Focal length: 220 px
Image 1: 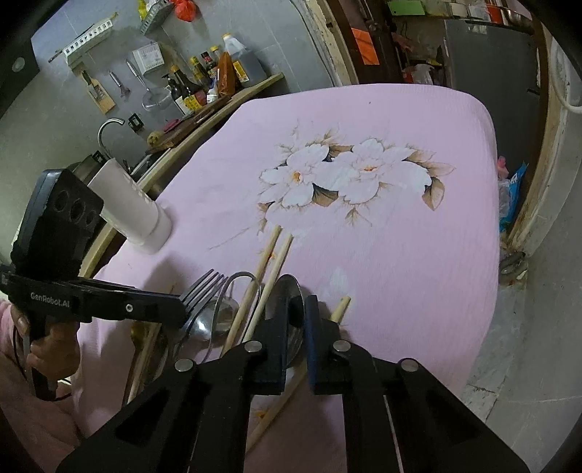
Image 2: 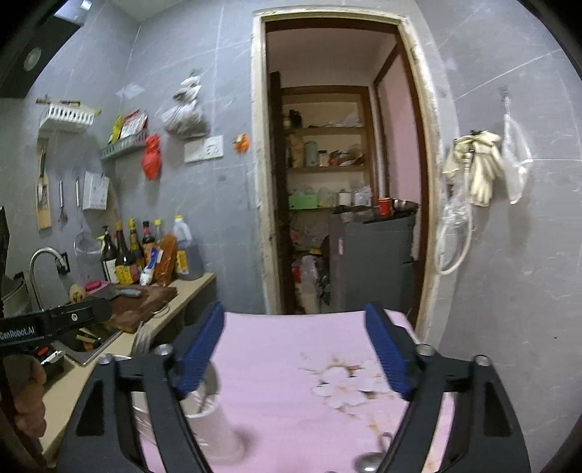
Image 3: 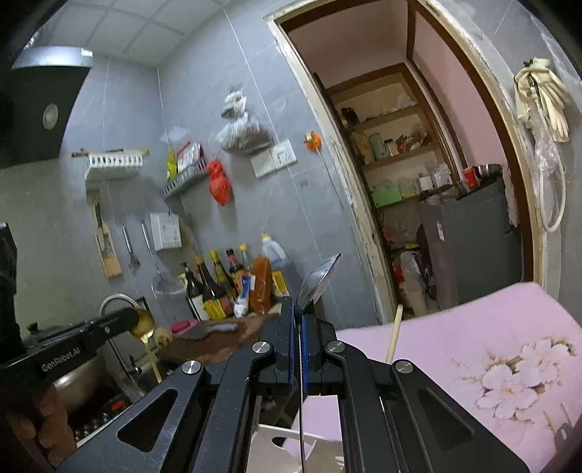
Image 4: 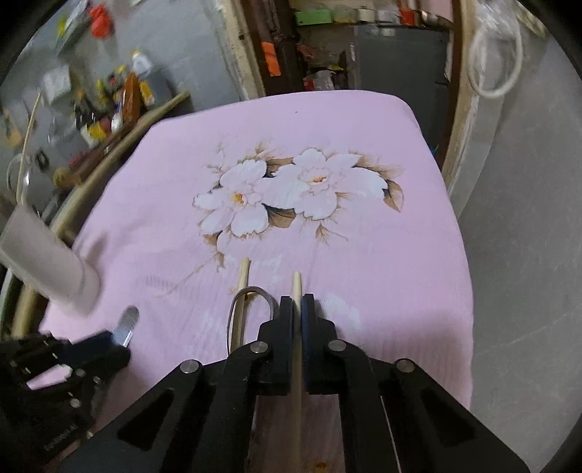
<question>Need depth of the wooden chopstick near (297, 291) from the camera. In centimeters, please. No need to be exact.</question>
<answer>13 centimetres</answer>
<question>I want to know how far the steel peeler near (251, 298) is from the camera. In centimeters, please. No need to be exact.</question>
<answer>13 centimetres</answer>
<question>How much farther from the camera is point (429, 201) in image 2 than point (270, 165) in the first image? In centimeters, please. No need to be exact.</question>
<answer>56 centimetres</answer>
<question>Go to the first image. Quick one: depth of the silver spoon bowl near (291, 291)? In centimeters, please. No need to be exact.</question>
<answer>13 centimetres</answer>
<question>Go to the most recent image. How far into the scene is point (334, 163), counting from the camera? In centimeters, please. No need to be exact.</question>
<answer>19 centimetres</answer>
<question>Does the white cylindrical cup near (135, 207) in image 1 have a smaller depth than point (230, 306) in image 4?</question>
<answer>No</answer>
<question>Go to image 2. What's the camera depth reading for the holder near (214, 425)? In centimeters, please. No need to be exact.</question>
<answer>16 centimetres</answer>
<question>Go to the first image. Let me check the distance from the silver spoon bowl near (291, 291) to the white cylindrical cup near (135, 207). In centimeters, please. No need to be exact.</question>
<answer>23 centimetres</answer>
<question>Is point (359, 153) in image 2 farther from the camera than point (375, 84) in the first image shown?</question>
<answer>Yes</answer>
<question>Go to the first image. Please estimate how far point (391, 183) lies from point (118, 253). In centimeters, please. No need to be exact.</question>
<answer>44 centimetres</answer>
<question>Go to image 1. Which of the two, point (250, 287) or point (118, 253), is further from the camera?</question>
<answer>Point (118, 253)</answer>
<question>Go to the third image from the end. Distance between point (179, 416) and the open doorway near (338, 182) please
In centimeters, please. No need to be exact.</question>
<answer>220 centimetres</answer>
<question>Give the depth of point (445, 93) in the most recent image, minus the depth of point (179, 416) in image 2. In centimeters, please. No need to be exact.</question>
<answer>63 centimetres</answer>
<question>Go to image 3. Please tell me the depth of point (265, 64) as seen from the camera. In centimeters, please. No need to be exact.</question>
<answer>69 centimetres</answer>
